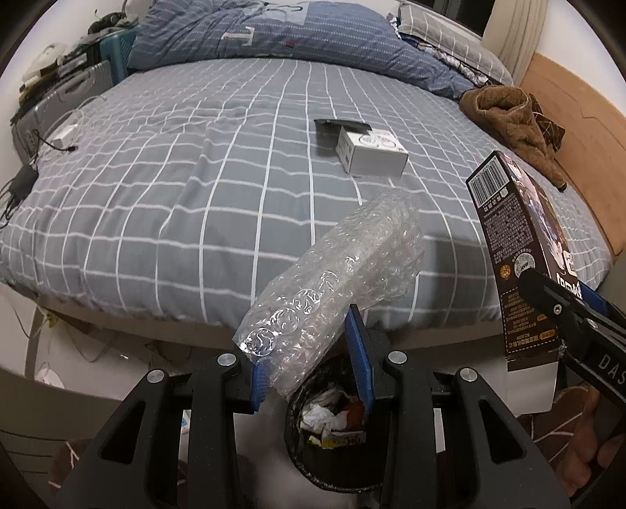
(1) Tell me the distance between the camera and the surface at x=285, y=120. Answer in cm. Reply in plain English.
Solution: About 32.5 centimetres from the camera.
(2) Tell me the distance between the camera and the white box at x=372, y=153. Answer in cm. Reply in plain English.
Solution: About 24.8 centimetres from the camera.
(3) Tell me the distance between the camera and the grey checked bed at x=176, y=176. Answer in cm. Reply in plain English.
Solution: About 22.8 centimetres from the camera.
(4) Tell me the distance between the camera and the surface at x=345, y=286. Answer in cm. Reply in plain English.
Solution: About 11.0 centimetres from the camera.
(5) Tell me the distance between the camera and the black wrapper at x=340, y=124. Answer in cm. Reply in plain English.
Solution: About 27.5 centimetres from the camera.
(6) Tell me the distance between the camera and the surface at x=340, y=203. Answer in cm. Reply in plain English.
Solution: About 23.2 centimetres from the camera.
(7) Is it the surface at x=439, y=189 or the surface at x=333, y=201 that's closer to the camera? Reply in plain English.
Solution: I'd say the surface at x=333, y=201.
